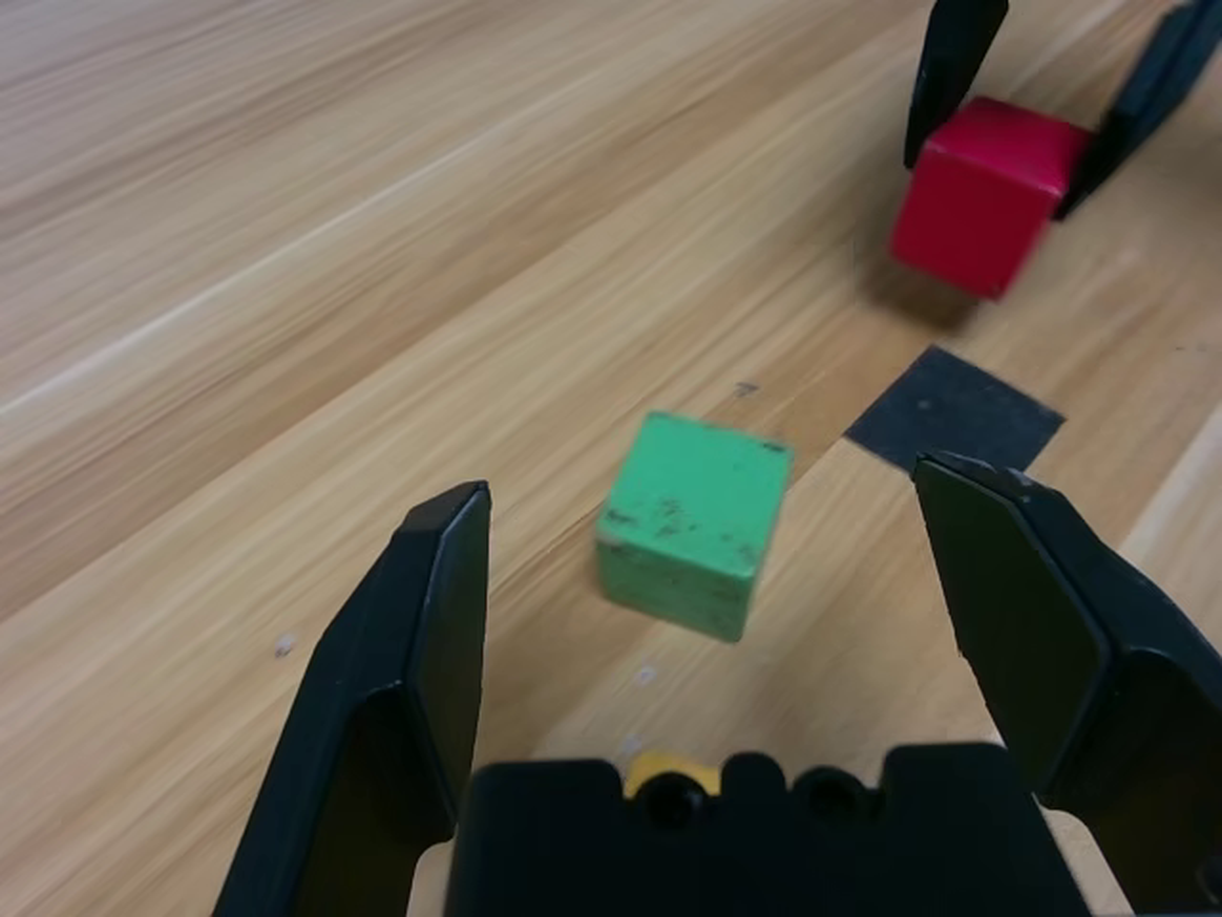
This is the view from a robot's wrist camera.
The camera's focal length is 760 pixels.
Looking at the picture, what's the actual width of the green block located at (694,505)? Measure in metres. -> 0.04
